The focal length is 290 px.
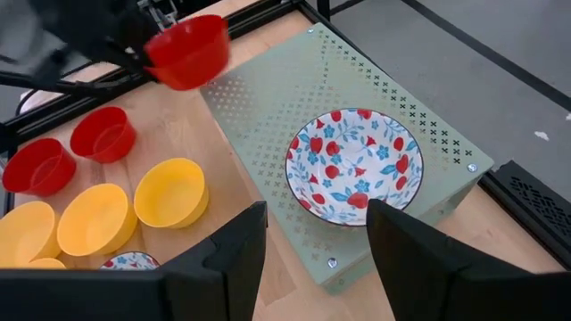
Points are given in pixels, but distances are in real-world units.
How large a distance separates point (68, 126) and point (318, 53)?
1.971ft

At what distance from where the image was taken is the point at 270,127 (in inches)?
14.81

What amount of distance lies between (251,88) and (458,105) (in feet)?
4.469

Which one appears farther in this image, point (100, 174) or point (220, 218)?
point (100, 174)

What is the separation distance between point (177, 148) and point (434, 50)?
5.348ft

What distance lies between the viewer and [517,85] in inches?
55.42

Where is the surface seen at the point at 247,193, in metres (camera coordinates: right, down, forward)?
(-0.063, 0.051, 0.485)

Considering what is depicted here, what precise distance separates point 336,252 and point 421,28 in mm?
1907

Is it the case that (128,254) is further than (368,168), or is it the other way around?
(128,254)

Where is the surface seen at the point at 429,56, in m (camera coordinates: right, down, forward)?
(0.815, -0.602, 1.629)

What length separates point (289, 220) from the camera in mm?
305

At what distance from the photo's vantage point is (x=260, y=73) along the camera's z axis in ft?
1.421

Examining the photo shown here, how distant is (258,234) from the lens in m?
0.085

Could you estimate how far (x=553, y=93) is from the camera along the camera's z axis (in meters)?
1.343

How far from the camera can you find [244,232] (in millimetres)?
78

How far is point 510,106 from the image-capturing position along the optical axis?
1.358 m

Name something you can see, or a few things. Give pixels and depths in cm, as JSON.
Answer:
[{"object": "floral bowl", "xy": [354, 167], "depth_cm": 30.5}]

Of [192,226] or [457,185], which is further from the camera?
[192,226]
